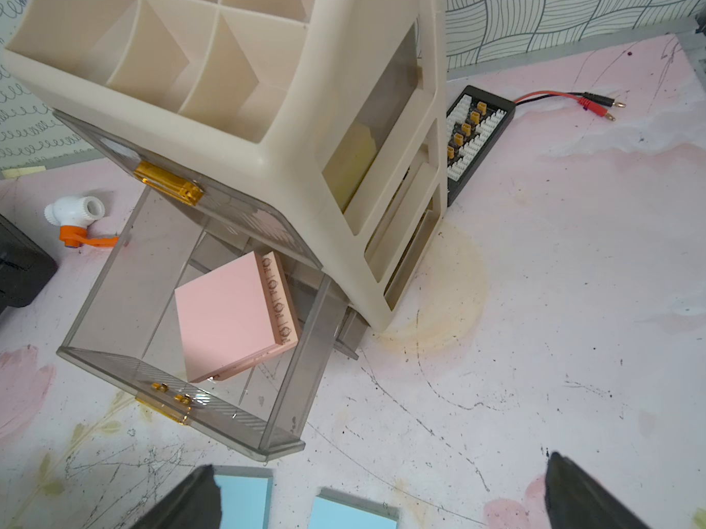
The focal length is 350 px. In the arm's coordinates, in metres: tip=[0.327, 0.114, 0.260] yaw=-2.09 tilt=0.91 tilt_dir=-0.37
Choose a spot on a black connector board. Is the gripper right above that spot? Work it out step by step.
Black connector board: pixel (478, 116)
Going straight down, the gripper lands at: (428, 465)
Offset right in the picture ≈ 0.077 m
Offset up in the picture ≈ 0.347 m
Picture right, in the arm's axes = (cos(yaw), sin(yaw)) = (cos(-2.09), sin(-2.09)) = (-0.496, -0.868)
Picture up, in the arm's axes = (-sin(yaw), cos(yaw)) = (0.868, -0.496)
Move = offset right × picture right + offset up × picture up = 0.077 × (-0.496, -0.868) + 0.347 × (0.868, -0.496) = (0.263, -0.239) m
Target = tip + move = (0.327, 0.114) + (0.263, -0.239) = (0.590, -0.125) m
Distance to move = √(0.263² + (-0.239)²) = 0.355 m
Lined up (within 0.02 m)? 0.355 ≥ 0.02, so no
